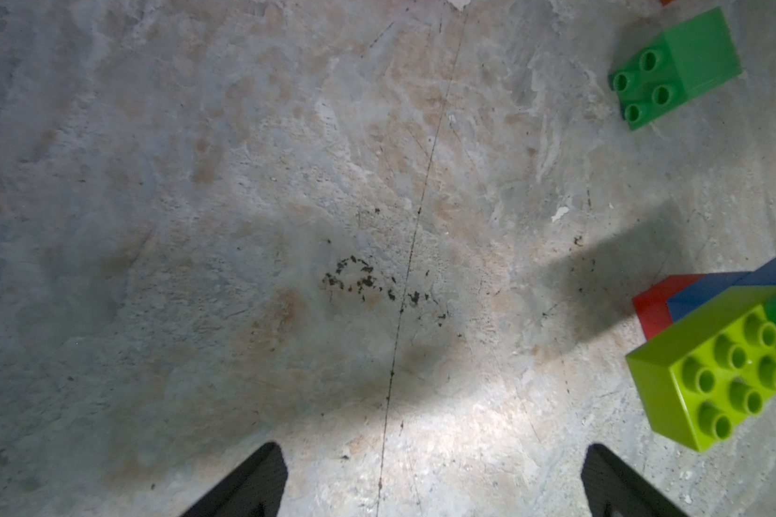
Q1. Would you say the loose green brick is wider than 7.7 cm? True or false?
A1. False

Q2. Guess how far the loose green brick is from the lens. Give it in centimetres.
A2. 14.8 cm

